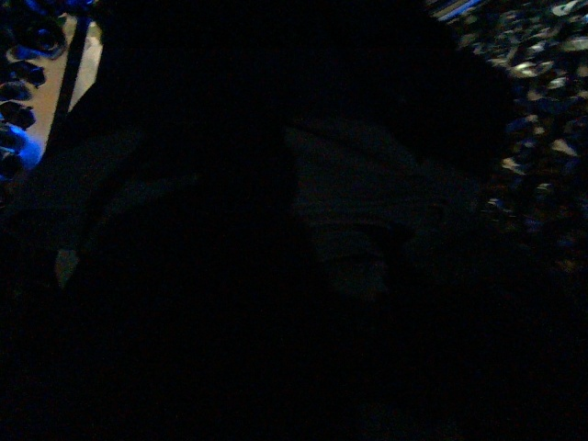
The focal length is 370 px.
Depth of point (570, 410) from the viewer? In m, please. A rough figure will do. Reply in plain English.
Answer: Its depth is about 0.07 m.
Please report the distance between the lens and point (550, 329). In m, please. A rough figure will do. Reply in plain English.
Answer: It's 0.07 m away.
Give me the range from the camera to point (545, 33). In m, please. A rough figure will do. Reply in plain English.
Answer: Maybe 0.28 m.
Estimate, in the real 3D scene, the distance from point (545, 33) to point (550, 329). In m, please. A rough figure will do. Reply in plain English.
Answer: It comes to 0.30 m.
